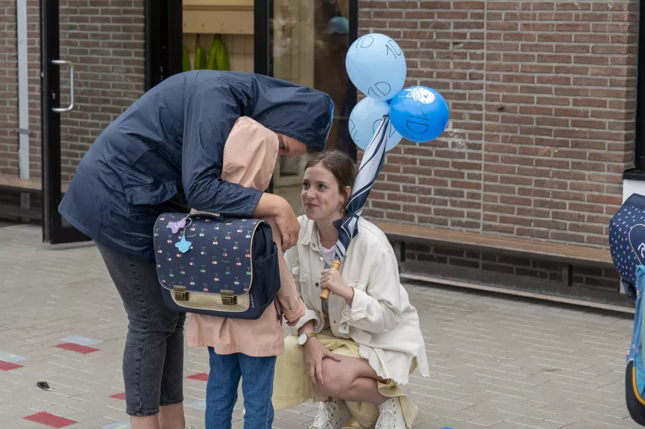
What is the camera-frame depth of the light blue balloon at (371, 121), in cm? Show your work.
Edges: (365, 97), (364, 150)
Real size across the view ≈ 24.2 cm
Size in pixels = sqrt((365 - 364)^2 + (150 - 97)^2) = 53 px
Focal length ≈ 1600 px
Distance from the camera = focal length * real size / size in pixels = 1600 * 24.2 / 53 = 730.6 cm
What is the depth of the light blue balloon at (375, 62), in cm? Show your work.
Edges: (376, 33), (376, 99)
Real size across the view ≈ 29.3 cm
Size in pixels = 99 - 33 = 66 px
Distance from the camera = focal length * real size / size in pixels = 1600 * 29.3 / 66 = 710.3 cm
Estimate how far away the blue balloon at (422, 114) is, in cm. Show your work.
Edges: (388, 114), (449, 114)
Real size across the view ≈ 25.8 cm
Size in pixels = 449 - 388 = 61 px
Distance from the camera = focal length * real size / size in pixels = 1600 * 25.8 / 61 = 676.7 cm
